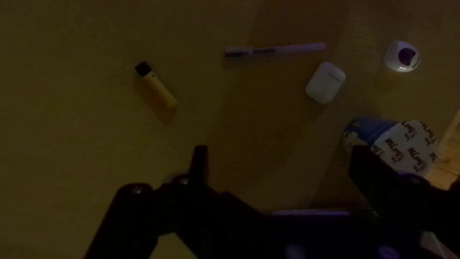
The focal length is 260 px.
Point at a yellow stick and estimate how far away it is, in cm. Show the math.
Pixel: (156, 85)
Edge pixels: (138, 64), (173, 108)
Apparent size = √((173 − 138)² + (108 − 64)²) = 56 px
Physical size ≈ 6.8 cm
Distance from the camera = focal length × physical size ÷ apparent size = 260 × 6.8 ÷ 56 = 31.6 cm
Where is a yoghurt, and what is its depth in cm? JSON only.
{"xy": [408, 145], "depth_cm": 33.9}
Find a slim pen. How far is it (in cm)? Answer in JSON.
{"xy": [275, 49], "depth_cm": 35.4}
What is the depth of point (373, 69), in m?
0.387
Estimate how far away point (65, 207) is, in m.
0.378
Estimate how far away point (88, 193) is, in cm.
37.7
